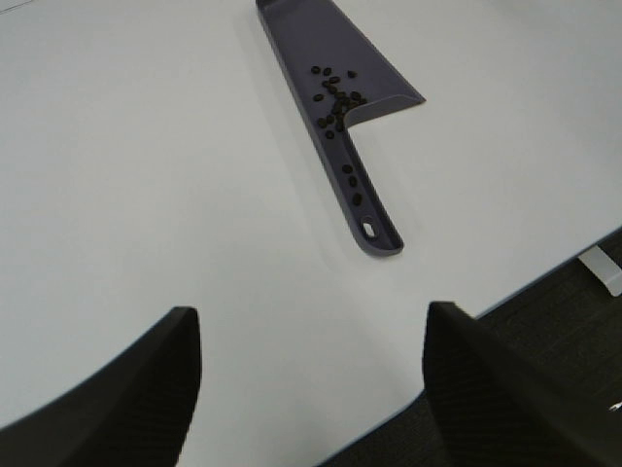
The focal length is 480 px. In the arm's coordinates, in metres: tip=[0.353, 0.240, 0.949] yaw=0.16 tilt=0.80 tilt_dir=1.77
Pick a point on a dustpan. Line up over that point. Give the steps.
Dustpan: pixel (330, 50)
Going straight down, the gripper lands at: (312, 400)
Gap right in the image ≈ 0.016 m
Gap up in the image ≈ 0.336 m
Image right, in the arm's axes = (cos(yaw), sin(yaw)) = (cos(0.16), sin(0.16)) = (0.987, 0.159)
Image up, in the arm's axes = (-sin(yaw), cos(yaw)) = (-0.159, 0.987)
Move = gap right × image right + gap up × image up = 0.016 × (0.987, 0.159) + 0.336 × (-0.159, 0.987) = (-0.038, 0.334) m
New position = tip + move = (0.353, 0.240) + (-0.038, 0.334) = (0.315, 0.574) m
Distance to move = √((-0.038)² + 0.334²) = 0.336 m
Lined up to begin with (within 0.02 m)? 0.336 ≥ 0.02, so no
